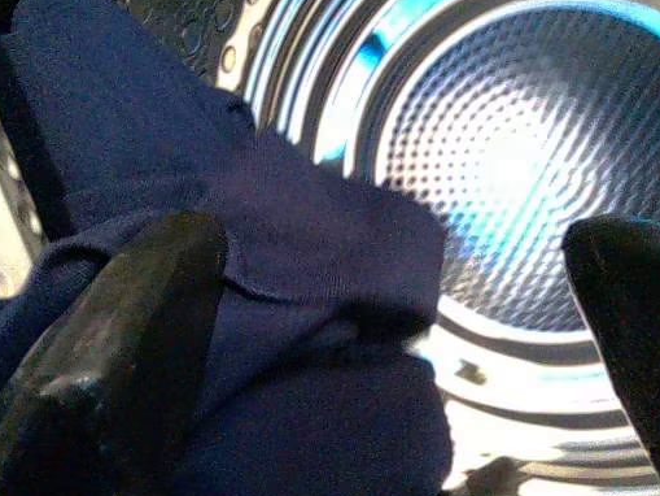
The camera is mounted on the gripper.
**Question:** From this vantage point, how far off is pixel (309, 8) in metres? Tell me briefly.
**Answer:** Looks like 0.471 meters.

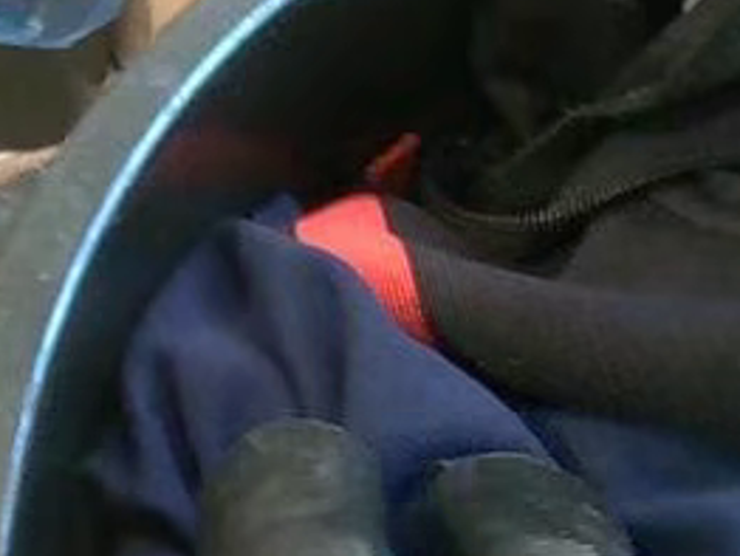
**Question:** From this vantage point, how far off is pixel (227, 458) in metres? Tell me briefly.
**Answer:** Looks like 0.087 meters.

